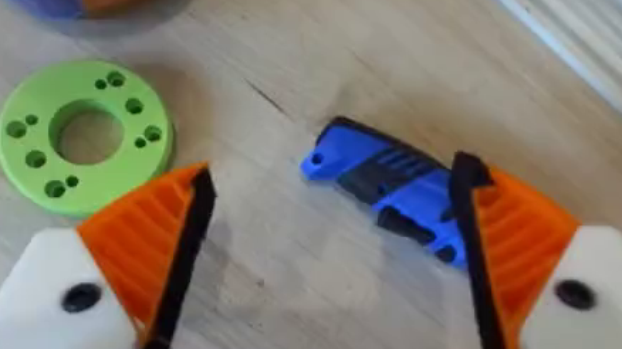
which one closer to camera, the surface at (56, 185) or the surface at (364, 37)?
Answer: the surface at (56, 185)
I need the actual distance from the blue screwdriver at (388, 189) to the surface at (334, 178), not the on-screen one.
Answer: roughly 35 mm
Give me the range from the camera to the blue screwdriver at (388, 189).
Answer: roughly 295 mm
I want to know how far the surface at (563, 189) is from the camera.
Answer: roughly 374 mm
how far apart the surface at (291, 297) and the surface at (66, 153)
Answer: roughly 154 mm
